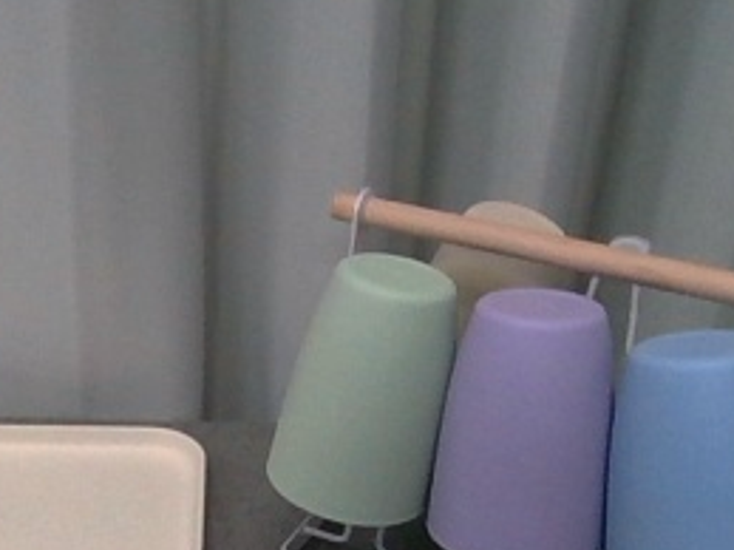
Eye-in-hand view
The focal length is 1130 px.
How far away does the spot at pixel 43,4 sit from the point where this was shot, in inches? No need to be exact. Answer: 23in
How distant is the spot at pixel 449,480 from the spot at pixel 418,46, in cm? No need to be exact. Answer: 28cm
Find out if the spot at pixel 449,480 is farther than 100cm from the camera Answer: nope
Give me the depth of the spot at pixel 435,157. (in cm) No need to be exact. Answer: 71cm
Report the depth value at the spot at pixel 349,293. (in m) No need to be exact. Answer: 0.50m
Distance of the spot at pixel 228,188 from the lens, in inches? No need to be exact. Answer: 27in
